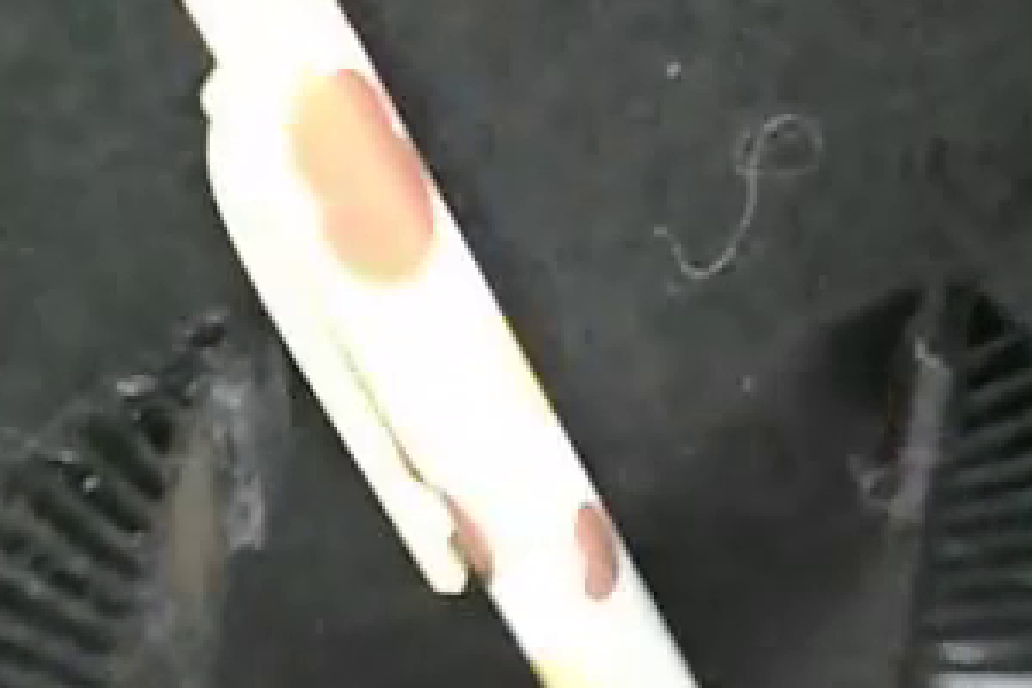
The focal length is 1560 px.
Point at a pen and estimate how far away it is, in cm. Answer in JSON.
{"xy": [345, 235], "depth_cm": 11.6}
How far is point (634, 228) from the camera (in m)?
0.120
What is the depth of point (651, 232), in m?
0.120
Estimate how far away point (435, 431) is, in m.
0.123
